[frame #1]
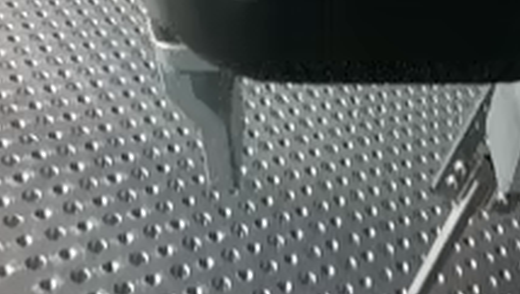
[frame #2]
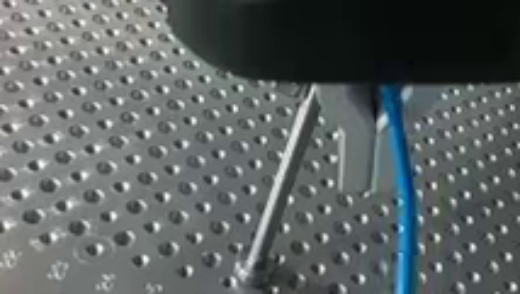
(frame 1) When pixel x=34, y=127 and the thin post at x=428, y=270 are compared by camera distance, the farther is pixel x=34, y=127.
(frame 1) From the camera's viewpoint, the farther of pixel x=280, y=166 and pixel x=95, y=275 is pixel x=280, y=166.
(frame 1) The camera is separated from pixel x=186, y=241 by 36.9 centimeters.
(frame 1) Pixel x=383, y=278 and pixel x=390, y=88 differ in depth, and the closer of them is pixel x=383, y=278.
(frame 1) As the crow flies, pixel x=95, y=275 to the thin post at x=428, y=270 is 14.7 centimeters.
